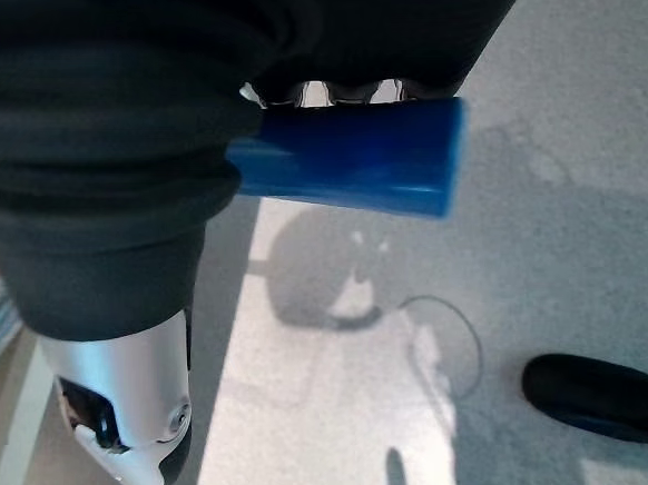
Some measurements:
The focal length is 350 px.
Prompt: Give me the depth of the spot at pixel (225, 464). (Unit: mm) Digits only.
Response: 427

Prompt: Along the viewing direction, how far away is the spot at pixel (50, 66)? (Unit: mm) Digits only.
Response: 39

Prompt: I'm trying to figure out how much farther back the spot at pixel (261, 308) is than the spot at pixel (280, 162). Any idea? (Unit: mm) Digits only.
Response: 394

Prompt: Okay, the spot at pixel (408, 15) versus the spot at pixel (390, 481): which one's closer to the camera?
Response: spot at pixel (408, 15)

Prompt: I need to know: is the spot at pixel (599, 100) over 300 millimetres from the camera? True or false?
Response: true

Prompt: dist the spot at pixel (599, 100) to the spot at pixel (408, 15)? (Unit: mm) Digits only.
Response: 524

